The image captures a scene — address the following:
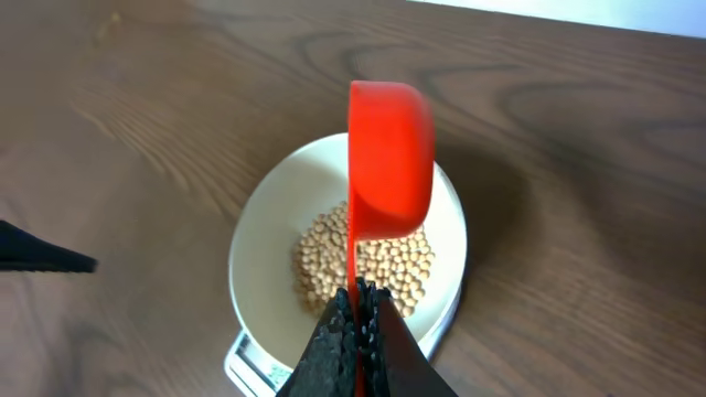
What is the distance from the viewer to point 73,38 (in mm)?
715

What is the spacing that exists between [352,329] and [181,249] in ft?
1.309

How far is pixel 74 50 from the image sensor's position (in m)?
0.722

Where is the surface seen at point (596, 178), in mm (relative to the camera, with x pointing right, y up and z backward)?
(202, 15, -290)

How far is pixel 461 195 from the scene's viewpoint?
0.325m

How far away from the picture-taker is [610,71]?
321 millimetres

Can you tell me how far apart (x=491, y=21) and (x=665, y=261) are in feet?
0.935

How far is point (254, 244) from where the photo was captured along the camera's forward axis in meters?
0.279

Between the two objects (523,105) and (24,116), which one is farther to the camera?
(24,116)

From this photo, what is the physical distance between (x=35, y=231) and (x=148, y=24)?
1.383 feet

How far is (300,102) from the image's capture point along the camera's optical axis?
45.0 cm

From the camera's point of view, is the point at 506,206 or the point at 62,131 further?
the point at 62,131

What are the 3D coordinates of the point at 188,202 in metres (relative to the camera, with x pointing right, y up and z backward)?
(-0.204, -0.008, -0.452)

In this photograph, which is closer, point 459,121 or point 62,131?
point 459,121

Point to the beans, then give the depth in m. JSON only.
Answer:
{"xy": [330, 260], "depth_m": 0.295}

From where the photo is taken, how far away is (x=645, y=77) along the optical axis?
30.7 cm

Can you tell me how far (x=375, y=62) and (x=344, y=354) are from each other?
16.10 inches

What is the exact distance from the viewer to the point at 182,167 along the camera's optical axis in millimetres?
482

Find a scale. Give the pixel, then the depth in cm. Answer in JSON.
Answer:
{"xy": [248, 369], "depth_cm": 31.8}
